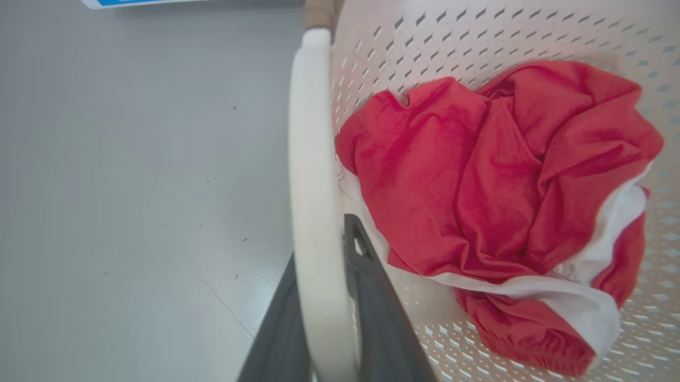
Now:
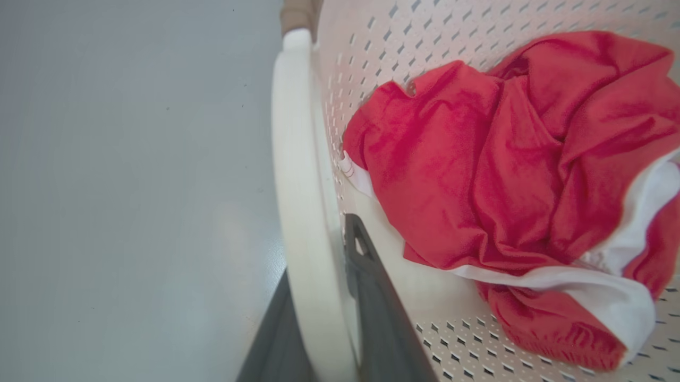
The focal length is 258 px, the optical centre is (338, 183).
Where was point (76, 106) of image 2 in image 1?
out of view
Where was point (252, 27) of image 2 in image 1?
[262, 120]
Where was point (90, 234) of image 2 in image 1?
out of view
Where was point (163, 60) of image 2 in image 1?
[90, 172]
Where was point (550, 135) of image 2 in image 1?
moved
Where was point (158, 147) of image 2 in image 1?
[73, 340]
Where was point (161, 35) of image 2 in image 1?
[90, 122]
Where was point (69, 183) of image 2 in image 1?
out of view
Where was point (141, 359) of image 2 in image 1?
out of view
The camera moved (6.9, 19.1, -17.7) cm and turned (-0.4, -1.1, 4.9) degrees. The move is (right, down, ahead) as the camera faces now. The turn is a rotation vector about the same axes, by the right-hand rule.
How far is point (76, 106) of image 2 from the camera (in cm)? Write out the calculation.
In image 1: out of view, so can't triangulate
Depth ≈ 36.1 cm
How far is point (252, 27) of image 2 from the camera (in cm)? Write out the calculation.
In image 1: (262, 120)
Lens distortion: small
Corrected for the turn = (262, 120) rotated by (0.4, 1.1, -4.9) degrees = (262, 125)
Parallax in y = 125 − 27 = 98 px
Pixels from centre = 125 − 183 = -58 px
Depth = (focal length × move down − pixels from centre × move ahead) / parallax = (258 × 19.1 − (-58) × (-17.7)) / 98 = (4927.8 − 1026.6) / 98 = 3901.2 / 98 = 39.8 cm
